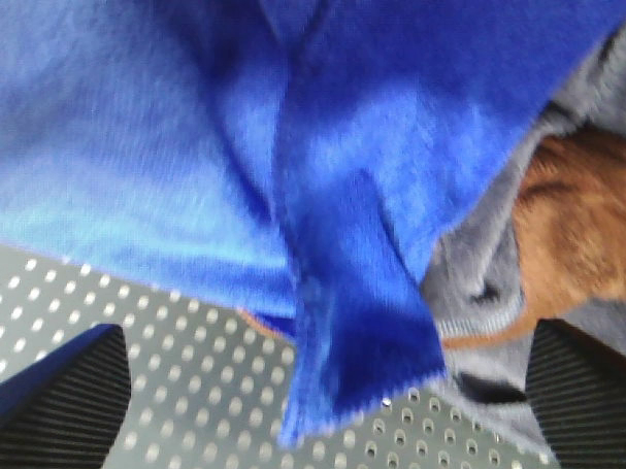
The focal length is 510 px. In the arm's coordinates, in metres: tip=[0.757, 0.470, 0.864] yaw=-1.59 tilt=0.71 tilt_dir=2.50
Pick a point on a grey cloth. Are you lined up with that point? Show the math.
Grey cloth: pixel (485, 278)
Spot straight below the gripper: (422, 179)
Error right in the picture ~ 0.030 m
Error up in the picture ~ -0.031 m
Picture right, in the arm's axes = (cos(yaw), sin(yaw)) = (cos(-1.59), sin(-1.59)) = (-0.019, -1.000)
Picture up, in the arm's axes = (-sin(yaw), cos(yaw)) = (1.000, -0.019)
Move = error right * picture right + error up * picture up = 0.030 * (-0.019, -1.000) + (-0.031) * (1.000, -0.019) = (-0.032, -0.029) m
Goal = tip + move = (0.757, 0.470) + (-0.032, -0.029) = (0.725, 0.441) m
Length of the move = sqrt((-0.032)**2 + (-0.029)**2) = 0.043 m
Lined up (within 0.02 m)? 0.043 >= 0.02, so no
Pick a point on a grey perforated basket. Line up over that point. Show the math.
Grey perforated basket: pixel (207, 412)
Spot straight below the gripper: (422, 179)
Error right in the picture ~ -0.053 m
Error up in the picture ~ -0.109 m
Picture right, in the arm's axes = (cos(yaw), sin(yaw)) = (cos(-1.59), sin(-1.59)) = (-0.019, -1.000)
Picture up, in the arm's axes = (-sin(yaw), cos(yaw)) = (1.000, -0.019)
Move = error right * picture right + error up * picture up = -0.053 * (-0.019, -1.000) + (-0.109) * (1.000, -0.019) = (-0.108, 0.055) m
Goal = tip + move = (0.757, 0.470) + (-0.108, 0.055) = (0.649, 0.525) m
Length of the move = sqrt((-0.108)**2 + 0.055**2) = 0.121 m
Lined up already (within 0.02 m)? 0.121 >= 0.02, so no
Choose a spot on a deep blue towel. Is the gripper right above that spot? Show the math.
Deep blue towel: pixel (259, 155)
Spot straight below the gripper: (422, 179)
Error right in the picture ~ -0.042 m
Error up in the picture ~ 0.012 m
Picture right, in the arm's axes = (cos(yaw), sin(yaw)) = (cos(-1.59), sin(-1.59)) = (-0.019, -1.000)
Picture up, in the arm's axes = (-sin(yaw), cos(yaw)) = (1.000, -0.019)
Move = error right * picture right + error up * picture up = -0.042 * (-0.019, -1.000) + 0.012 * (1.000, -0.019) = (0.013, 0.042) m
Goal = tip + move = (0.757, 0.470) + (0.013, 0.042) = (0.770, 0.512) m
Length of the move = sqrt(0.013**2 + 0.042**2) = 0.044 m
Lined up (within 0.02 m)? 0.044 >= 0.02, so no
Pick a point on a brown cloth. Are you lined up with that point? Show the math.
Brown cloth: pixel (598, 237)
Spot straight below the gripper: (422, 179)
Error right in the picture ~ 0.053 m
Error up in the picture ~ -0.005 m
Picture right, in the arm's axes = (cos(yaw), sin(yaw)) = (cos(-1.59), sin(-1.59)) = (-0.019, -1.000)
Picture up, in the arm's axes = (-sin(yaw), cos(yaw)) = (1.000, -0.019)
Move = error right * picture right + error up * picture up = 0.053 * (-0.019, -1.000) + (-0.005) * (1.000, -0.019) = (-0.006, -0.053) m
Goal = tip + move = (0.757, 0.470) + (-0.006, -0.053) = (0.751, 0.417) m
Length of the move = sqrt((-0.006)**2 + (-0.053)**2) = 0.053 m
Lined up (within 0.02 m)? 0.053 >= 0.02, so no
